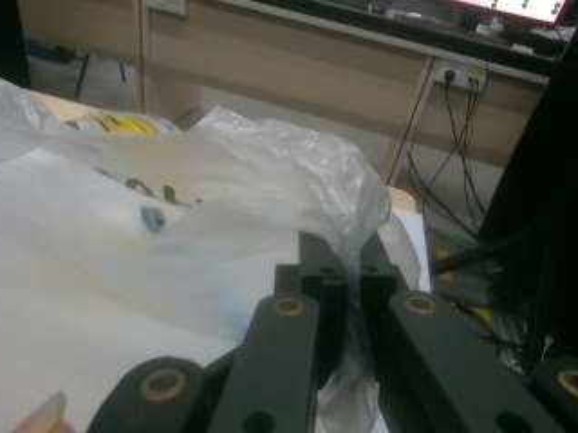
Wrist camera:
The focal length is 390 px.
If I'm looking through this camera, how far away is the surface at (418,323)?
1) 16 centimeters 2) 6 centimeters 3) 10 centimeters 4) 4 centimeters
2
Please estimate how far the surface at (418,323) lies from the surface at (152,112).
1) 204 centimeters 2) 761 centimeters 3) 490 centimeters 4) 316 centimeters
1
Pick the farther one: the surface at (568,253) or the surface at (459,336).
1) the surface at (459,336) 2) the surface at (568,253)
2
I want to know how far the surface at (568,253) is from the surface at (400,376).
1) 1038 centimeters 2) 138 centimeters 3) 530 centimeters 4) 271 centimeters
2
is the surface at (152,112) further away than 340 centimeters from cam
1) No 2) Yes
1
The surface at (400,376) is how far from the camera?
1) 3 centimeters 2) 7 centimeters 3) 28 centimeters 4) 14 centimeters
2
